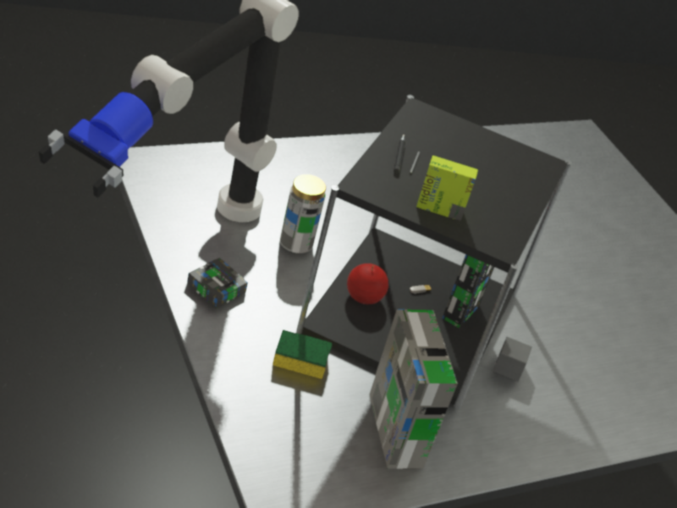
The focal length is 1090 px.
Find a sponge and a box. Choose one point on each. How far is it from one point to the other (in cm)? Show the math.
Sponge: pixel (301, 354), depth: about 185.7 cm
Box: pixel (217, 283), depth: about 196.1 cm
Difference in the image plane: about 19.6 cm
Depth difference = 196.1 - 185.7 = 10.4 cm
Total distance = sqrt(difference in the image plane^2 + depth difference^2) = sqrt(19.6^2 + 10.4^2) = 22.2 cm
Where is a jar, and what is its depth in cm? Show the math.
Pixel: (303, 213)
Opposite edges: (293, 252), (312, 175)
Apparent span = sqrt((312 - 293)^2 + (252 - 175)^2) = 79 px
True span: about 15.6 cm
Depth = focal length * true span / apparent span = 1090 * 15.6 / 79 = 215.2 cm
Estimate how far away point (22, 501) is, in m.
2.439
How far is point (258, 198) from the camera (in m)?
2.159
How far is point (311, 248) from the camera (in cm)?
211.9
